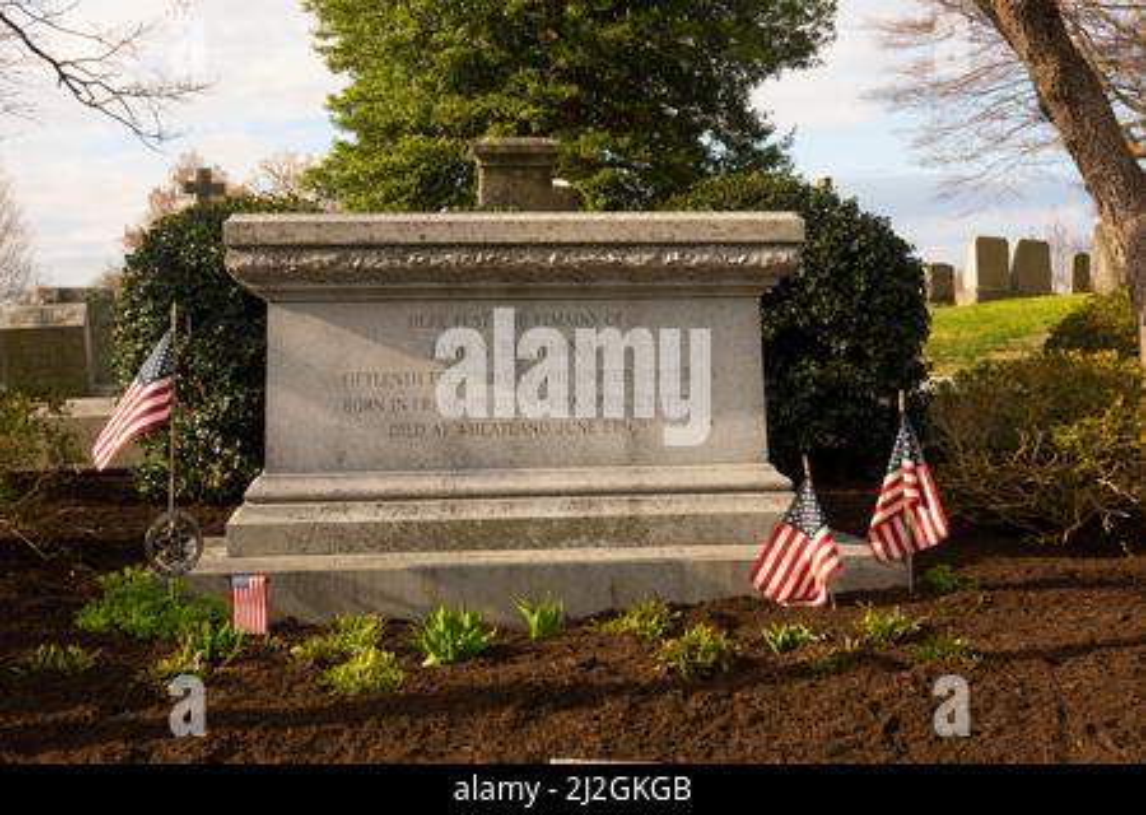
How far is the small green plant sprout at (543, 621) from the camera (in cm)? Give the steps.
Endpoints: (515, 609), (564, 609)
Physical span ~ 26.6 cm
Span in the image = 564 - 515 = 49 px
Focal length ~ 1170 px
Distance from the camera = focal length * physical span / span in the image = 1170 * 26.6 / 49 = 635.1 cm
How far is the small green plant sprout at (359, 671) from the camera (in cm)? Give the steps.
Endpoints: (322, 680), (404, 670)
Physical span ~ 37.3 cm
Span in the image = sqrt((404 - 322)**2 + (680 - 670)**2) = 83 px
Distance from the camera = focal length * physical span / span in the image = 1170 * 37.3 / 83 = 525.8 cm
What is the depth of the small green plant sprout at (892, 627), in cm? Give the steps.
Endpoints: (854, 626), (922, 626)
Physical span ~ 34.2 cm
Span in the image = 922 - 854 = 68 px
Distance from the camera = focal length * physical span / span in the image = 1170 * 34.2 / 68 = 588.4 cm
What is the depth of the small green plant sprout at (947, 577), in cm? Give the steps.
Endpoints: (918, 581), (975, 581)
Physical span ~ 33.8 cm
Span in the image = 975 - 918 = 57 px
Distance from the camera = focal length * physical span / span in the image = 1170 * 33.8 / 57 = 693.8 cm
